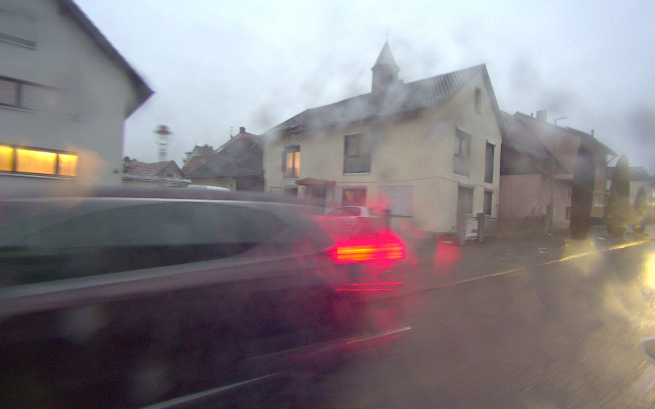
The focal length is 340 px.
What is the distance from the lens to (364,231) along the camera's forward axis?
2830 millimetres

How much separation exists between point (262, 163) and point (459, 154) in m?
14.2

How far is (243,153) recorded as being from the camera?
1148 inches

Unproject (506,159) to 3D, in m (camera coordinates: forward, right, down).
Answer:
(21.16, 11.14, -2.88)

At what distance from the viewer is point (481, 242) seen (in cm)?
1358

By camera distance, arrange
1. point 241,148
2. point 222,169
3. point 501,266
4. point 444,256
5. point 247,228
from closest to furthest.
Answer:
point 247,228, point 501,266, point 444,256, point 222,169, point 241,148

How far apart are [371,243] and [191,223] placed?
4.66 ft

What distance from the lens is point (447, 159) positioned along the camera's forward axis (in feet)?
52.6

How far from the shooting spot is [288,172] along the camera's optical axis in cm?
2391

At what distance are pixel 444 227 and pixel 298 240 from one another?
14.8 m

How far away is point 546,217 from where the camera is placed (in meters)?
20.8

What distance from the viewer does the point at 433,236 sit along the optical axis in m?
15.5

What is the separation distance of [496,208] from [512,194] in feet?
4.11

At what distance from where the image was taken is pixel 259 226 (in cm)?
235

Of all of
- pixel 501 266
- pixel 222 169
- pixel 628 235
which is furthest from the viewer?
pixel 222 169

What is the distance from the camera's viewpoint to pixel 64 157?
16.1m

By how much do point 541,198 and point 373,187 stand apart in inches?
427

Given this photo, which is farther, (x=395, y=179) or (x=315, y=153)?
(x=315, y=153)

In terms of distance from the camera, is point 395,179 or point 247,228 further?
point 395,179

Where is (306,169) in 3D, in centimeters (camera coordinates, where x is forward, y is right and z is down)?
(2063, -141, -220)

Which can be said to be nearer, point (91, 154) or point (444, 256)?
point (444, 256)

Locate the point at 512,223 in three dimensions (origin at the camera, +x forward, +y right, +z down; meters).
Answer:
(16.81, 9.14, 0.81)

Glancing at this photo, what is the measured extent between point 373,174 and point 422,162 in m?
2.70
